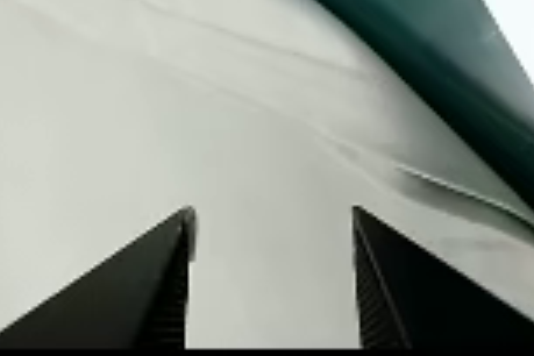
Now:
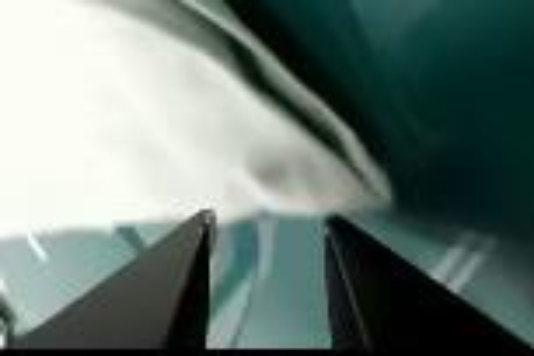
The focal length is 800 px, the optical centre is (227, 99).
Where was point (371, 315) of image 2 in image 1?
on the gripper
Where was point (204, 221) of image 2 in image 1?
on the gripper
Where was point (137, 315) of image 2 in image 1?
on the gripper
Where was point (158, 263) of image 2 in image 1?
on the gripper
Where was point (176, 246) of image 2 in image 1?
on the gripper
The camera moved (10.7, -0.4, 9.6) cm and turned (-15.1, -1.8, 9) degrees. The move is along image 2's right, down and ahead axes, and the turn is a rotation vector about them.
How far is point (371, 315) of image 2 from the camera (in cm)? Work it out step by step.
Match in image 1: it moves with the camera, so can't triangulate
Depth by eye ~ 14.5 cm
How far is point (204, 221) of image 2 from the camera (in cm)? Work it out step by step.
Match in image 1: it moves with the camera, so can't triangulate
Depth by eye ~ 18.6 cm
